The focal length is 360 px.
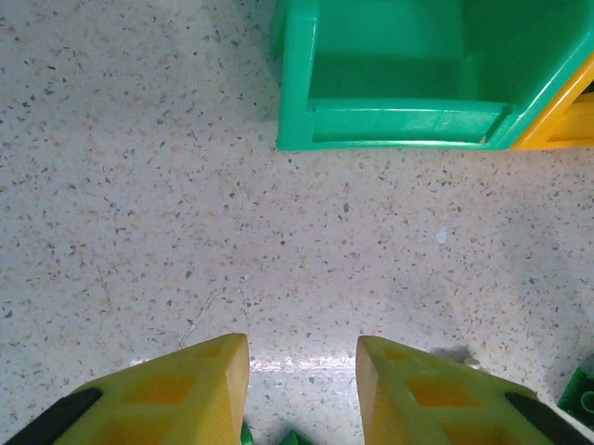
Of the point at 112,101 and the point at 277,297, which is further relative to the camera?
the point at 277,297

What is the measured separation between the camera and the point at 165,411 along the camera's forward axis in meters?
0.057

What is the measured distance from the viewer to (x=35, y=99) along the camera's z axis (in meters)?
0.174

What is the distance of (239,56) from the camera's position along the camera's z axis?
7.37 inches

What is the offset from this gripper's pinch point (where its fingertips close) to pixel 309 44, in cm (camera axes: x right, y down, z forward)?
(0.3, -9.7, 3.4)

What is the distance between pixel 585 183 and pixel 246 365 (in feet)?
0.829

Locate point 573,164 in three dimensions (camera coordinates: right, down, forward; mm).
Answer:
(177, -37, 228)

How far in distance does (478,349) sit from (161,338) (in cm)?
19.7

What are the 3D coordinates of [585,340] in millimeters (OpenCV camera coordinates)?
(199, 82, 247)

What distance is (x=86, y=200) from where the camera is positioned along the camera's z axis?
183 mm

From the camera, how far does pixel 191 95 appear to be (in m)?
0.186

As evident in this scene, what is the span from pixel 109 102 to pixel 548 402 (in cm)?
33.3

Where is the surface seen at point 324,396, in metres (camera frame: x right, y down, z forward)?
(0.017, 0.106, 0.219)

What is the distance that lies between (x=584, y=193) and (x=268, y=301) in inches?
8.45

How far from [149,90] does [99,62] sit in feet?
0.087

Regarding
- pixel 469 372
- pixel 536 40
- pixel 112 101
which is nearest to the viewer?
pixel 469 372

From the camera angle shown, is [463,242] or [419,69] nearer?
[419,69]

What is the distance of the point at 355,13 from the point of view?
19.1cm

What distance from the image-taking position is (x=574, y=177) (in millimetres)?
230

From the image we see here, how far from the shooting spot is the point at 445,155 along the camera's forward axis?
0.699ft

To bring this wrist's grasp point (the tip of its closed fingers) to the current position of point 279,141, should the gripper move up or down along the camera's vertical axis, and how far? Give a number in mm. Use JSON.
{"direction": "up", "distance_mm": 71}

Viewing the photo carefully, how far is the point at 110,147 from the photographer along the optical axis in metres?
0.182

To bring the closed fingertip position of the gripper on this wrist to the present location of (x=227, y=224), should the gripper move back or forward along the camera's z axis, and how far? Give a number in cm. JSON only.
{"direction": "forward", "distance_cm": 10.4}

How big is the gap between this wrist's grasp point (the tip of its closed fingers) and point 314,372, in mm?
135

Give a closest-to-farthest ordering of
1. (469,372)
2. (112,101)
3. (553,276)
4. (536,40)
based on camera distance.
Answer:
(469,372) → (536,40) → (112,101) → (553,276)

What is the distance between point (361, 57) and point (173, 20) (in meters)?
0.099
